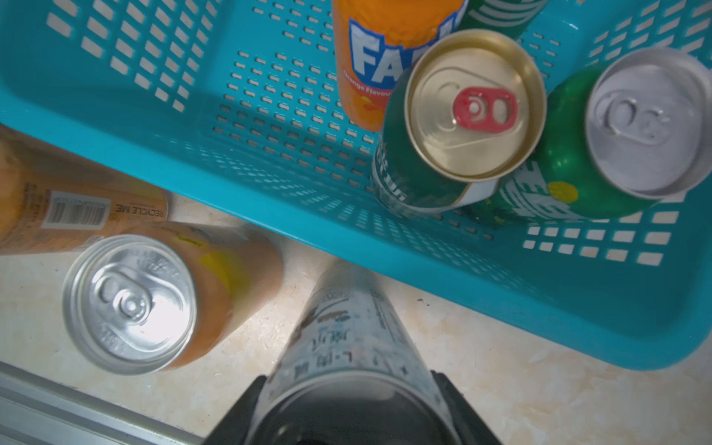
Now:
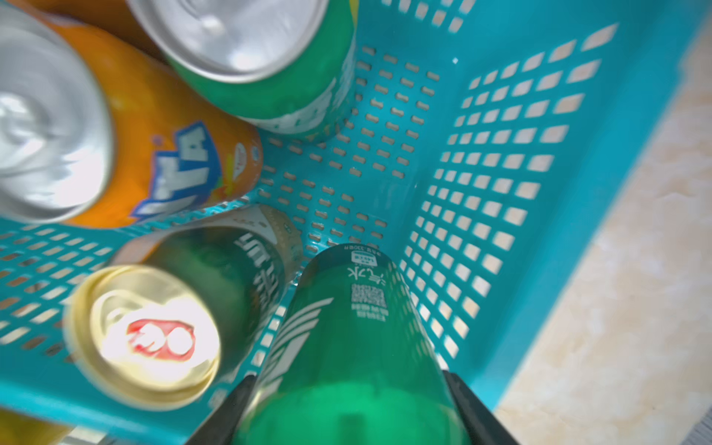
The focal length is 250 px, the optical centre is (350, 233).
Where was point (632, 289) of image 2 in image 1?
out of view
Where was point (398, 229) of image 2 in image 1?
hidden
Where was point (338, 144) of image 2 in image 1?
hidden
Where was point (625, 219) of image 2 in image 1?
out of view
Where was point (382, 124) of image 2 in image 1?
hidden
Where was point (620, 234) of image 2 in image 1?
out of view
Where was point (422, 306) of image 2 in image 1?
hidden
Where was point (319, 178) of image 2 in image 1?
hidden
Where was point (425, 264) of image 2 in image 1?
hidden
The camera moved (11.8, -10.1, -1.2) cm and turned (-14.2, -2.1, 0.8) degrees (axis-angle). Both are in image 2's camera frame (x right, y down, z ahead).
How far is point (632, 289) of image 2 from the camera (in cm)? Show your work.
In image 1: out of view, so can't triangulate
Depth ≈ 19.9 cm
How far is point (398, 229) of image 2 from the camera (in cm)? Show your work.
In image 1: hidden, so can't triangulate
Depth ≈ 19.2 cm
